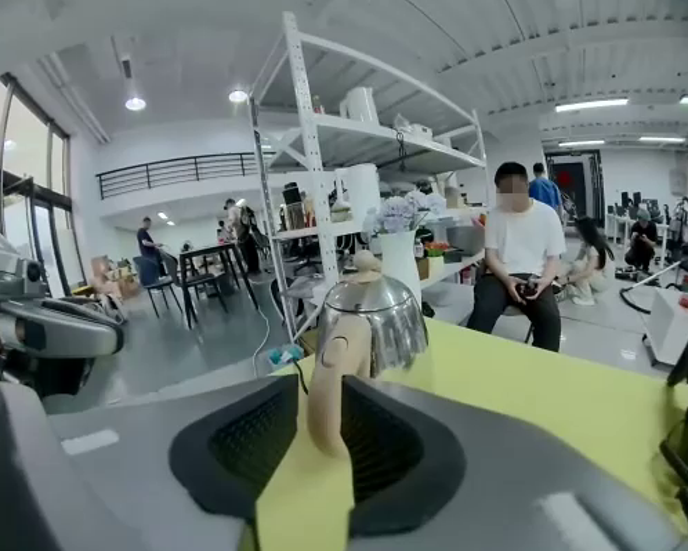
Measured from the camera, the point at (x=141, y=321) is 6.6 ft away.
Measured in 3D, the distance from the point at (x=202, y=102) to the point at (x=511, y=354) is 23.9 ft.
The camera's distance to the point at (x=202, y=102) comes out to 12.9 ft.
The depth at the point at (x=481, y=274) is 4.3 ft.
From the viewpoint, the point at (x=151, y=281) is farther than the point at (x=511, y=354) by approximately 5.7 ft.
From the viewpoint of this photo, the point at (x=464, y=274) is 7.8 ft away.
